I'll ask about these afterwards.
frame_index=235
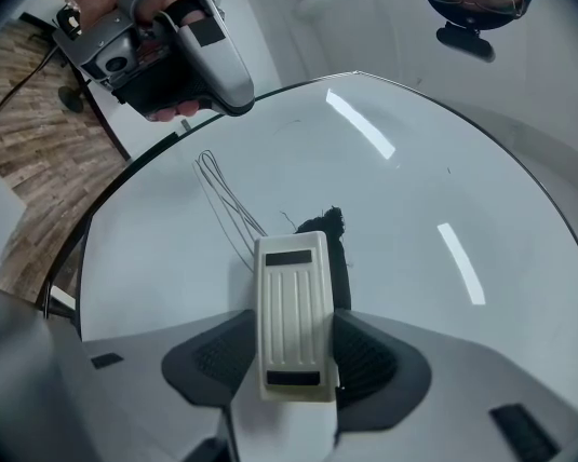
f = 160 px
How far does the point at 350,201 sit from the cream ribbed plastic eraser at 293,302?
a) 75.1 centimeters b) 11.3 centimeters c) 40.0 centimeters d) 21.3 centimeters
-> b
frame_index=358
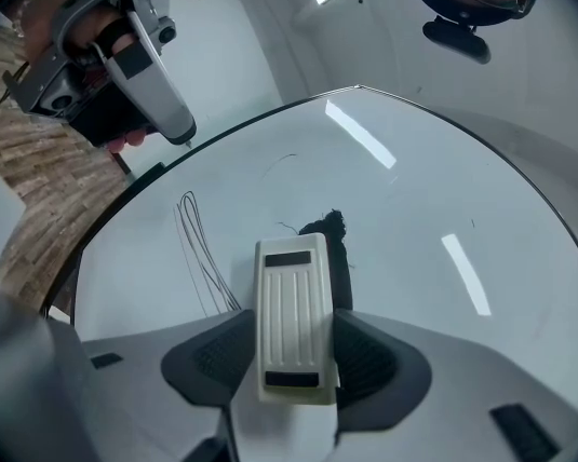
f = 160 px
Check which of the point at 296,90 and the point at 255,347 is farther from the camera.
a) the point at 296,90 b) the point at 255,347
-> a
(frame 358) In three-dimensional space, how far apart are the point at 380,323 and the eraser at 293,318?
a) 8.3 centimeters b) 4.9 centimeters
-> b
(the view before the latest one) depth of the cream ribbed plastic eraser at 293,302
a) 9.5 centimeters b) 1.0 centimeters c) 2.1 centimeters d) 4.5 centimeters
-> a
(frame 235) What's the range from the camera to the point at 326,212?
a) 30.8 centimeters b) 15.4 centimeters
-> b
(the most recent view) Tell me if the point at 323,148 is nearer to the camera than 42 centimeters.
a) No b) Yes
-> b
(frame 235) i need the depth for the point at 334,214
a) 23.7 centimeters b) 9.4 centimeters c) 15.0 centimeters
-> c
